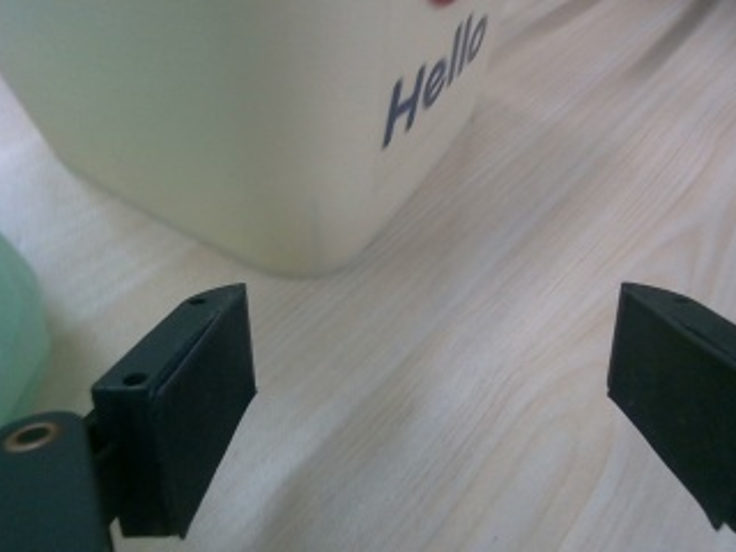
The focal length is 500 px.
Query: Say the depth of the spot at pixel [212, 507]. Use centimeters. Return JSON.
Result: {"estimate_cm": 12.8}
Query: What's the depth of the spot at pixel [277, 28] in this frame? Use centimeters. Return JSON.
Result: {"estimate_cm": 9.9}
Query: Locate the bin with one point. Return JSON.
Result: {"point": [251, 113]}
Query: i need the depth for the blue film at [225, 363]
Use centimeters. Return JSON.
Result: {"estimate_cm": null}
